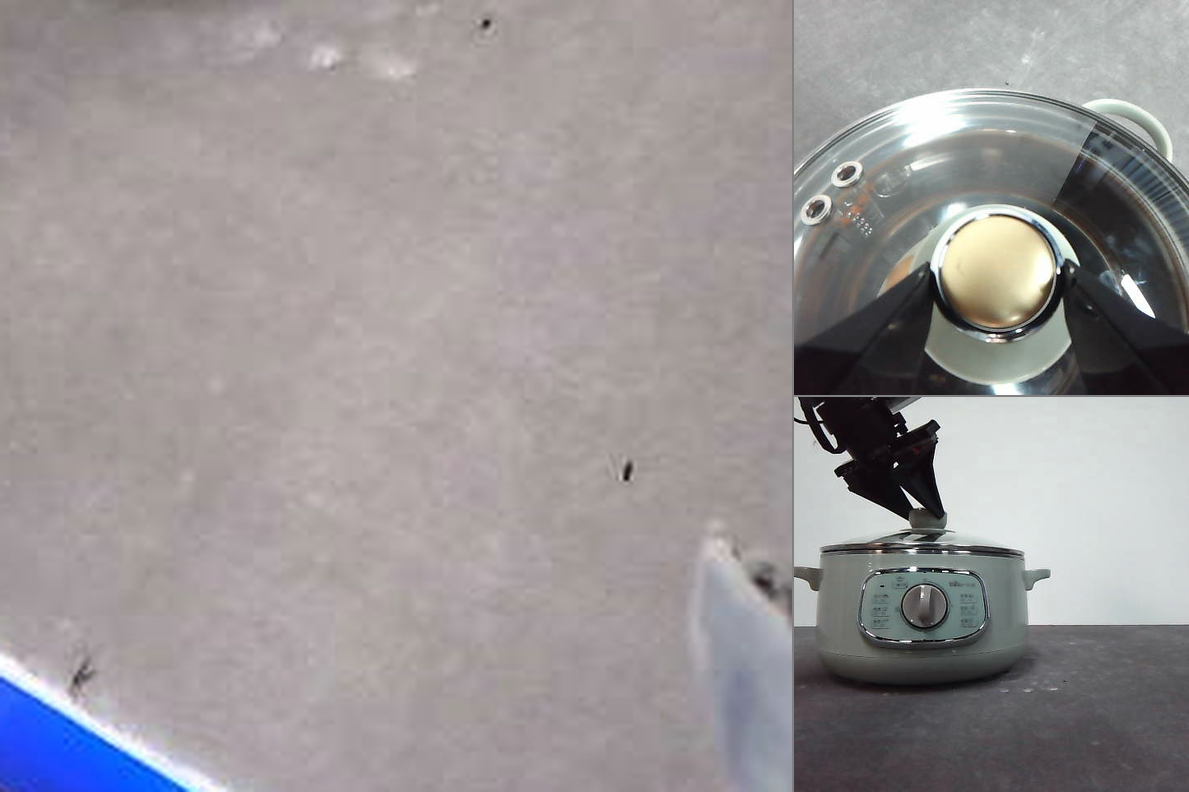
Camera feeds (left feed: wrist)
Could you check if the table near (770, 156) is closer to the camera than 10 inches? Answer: nope
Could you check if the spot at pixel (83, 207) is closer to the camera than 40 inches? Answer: yep
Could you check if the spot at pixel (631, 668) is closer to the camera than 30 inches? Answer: yep
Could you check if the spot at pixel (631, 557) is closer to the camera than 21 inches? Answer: yep
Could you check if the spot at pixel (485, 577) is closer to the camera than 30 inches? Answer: yep
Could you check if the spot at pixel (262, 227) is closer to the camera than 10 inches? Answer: nope
